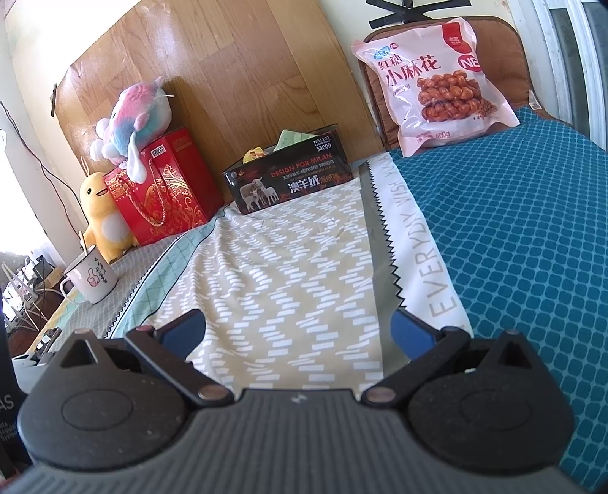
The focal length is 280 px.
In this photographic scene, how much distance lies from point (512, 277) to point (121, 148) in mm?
600

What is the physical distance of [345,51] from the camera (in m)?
0.435

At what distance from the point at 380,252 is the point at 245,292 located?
0.138 meters

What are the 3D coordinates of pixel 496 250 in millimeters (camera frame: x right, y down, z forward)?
(157, 6, 183)

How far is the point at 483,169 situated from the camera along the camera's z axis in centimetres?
28.0

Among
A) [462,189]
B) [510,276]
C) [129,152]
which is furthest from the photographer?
[129,152]

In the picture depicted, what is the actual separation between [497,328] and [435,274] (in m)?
0.067

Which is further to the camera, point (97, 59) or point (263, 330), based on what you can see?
point (97, 59)

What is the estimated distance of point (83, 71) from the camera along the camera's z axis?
46.8cm

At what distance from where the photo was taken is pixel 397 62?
37.5cm

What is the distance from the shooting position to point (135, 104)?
41.6cm

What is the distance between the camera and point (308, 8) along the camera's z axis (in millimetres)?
383

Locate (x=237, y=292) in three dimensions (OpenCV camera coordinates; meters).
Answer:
(-0.061, 0.050, 0.280)

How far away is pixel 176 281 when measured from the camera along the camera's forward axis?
36.9 cm

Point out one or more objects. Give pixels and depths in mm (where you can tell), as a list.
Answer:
- black sheep-printed tin box [289, 179]: 443 mm
- brown cushion [505, 46]

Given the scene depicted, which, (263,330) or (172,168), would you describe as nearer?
(263,330)

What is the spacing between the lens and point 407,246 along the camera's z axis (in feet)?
0.751

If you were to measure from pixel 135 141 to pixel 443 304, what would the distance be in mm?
531
